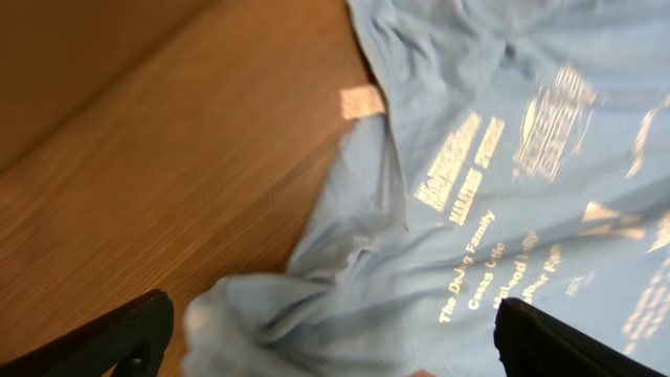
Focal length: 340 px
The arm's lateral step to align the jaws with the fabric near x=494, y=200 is 13.6cm right.
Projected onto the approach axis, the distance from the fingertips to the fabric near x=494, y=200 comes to 18.7cm.
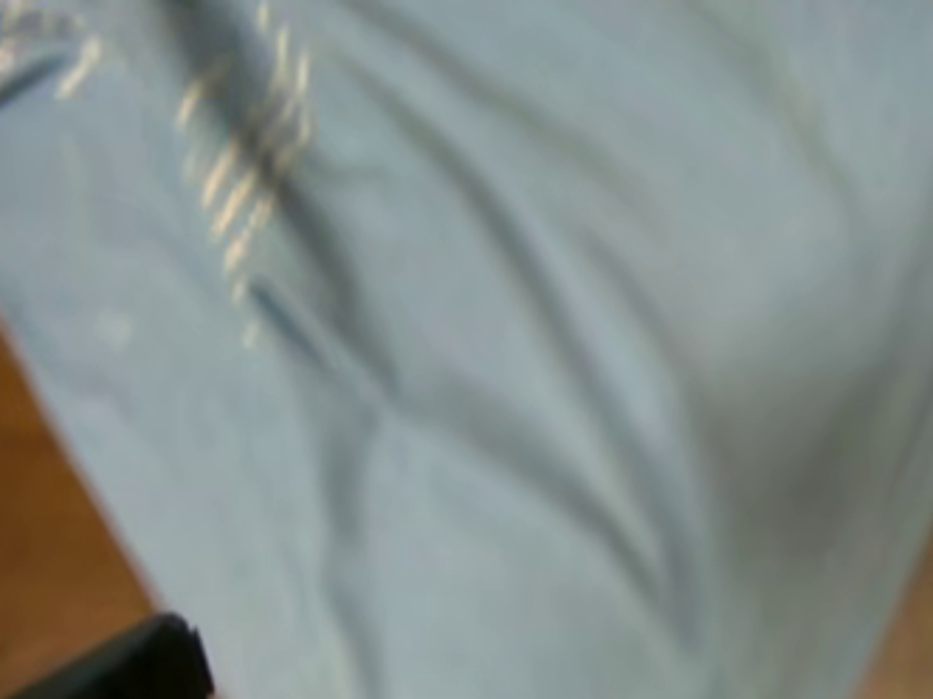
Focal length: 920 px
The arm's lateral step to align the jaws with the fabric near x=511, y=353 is 2.3cm left.
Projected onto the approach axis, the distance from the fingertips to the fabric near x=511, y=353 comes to 19.0cm.
